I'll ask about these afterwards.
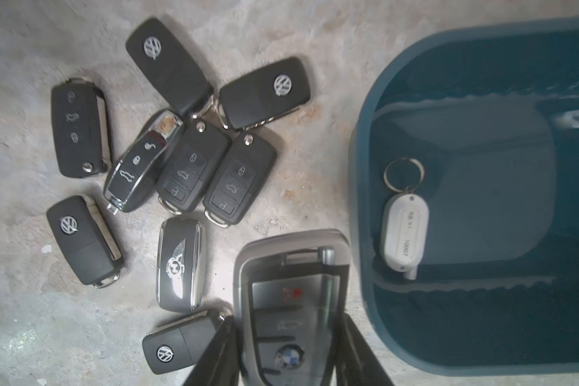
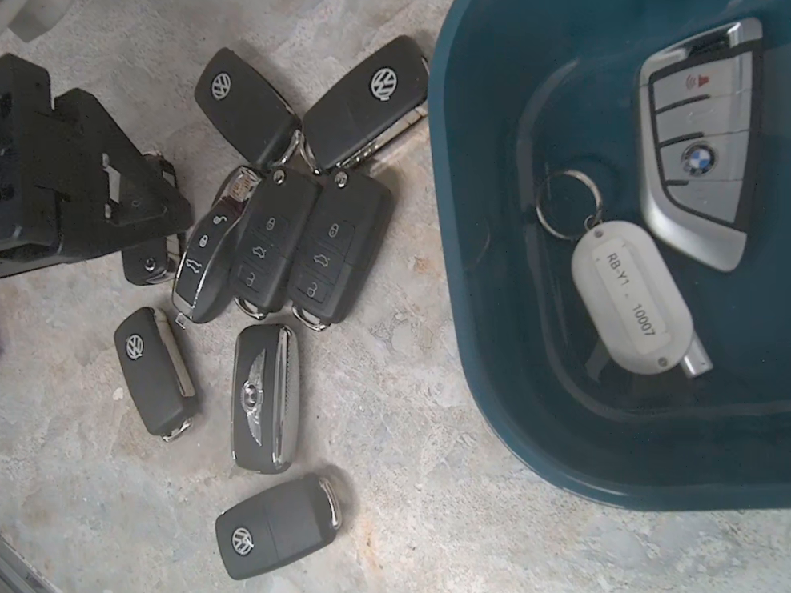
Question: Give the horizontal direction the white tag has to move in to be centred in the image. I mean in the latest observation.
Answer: Left.

